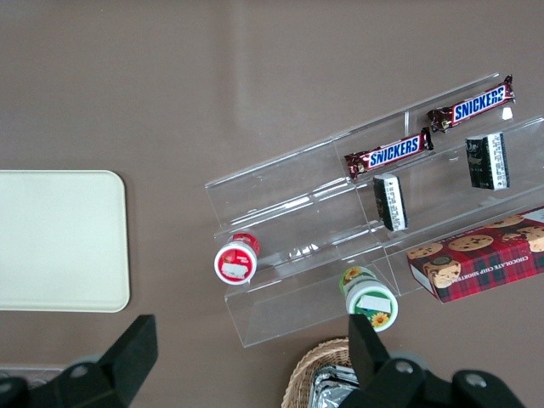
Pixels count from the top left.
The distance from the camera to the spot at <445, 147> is 545 mm.
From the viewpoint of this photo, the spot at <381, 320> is 350 mm away.
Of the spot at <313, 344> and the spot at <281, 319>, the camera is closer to the spot at <281, 319>.
